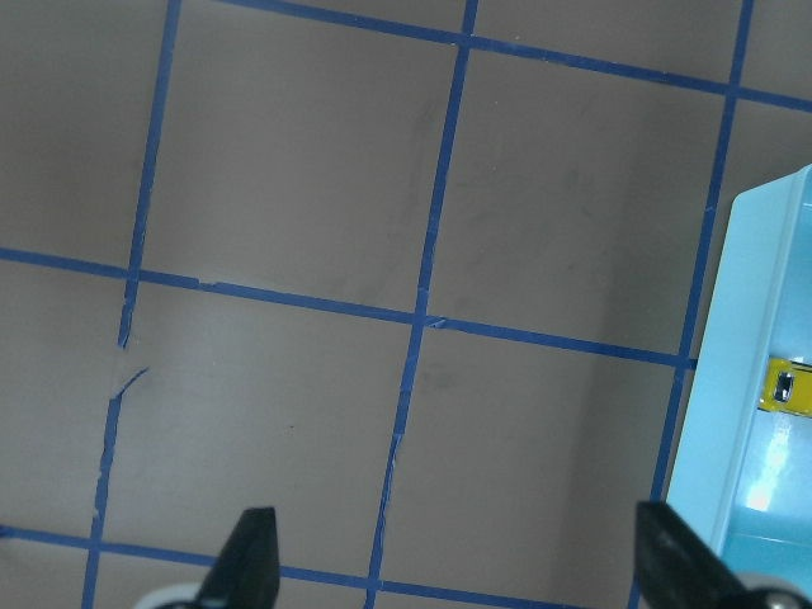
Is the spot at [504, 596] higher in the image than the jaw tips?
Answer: No.
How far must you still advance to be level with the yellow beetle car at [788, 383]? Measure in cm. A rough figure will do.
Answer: 33 centimetres forward.
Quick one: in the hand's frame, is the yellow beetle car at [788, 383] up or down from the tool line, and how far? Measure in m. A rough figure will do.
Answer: Move the gripper 0.04 metres down.
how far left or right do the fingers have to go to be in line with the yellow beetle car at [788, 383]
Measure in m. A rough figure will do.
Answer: It comes to 0.31 metres right.
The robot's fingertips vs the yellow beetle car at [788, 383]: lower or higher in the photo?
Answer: The robot's fingertips are lower in the photo.
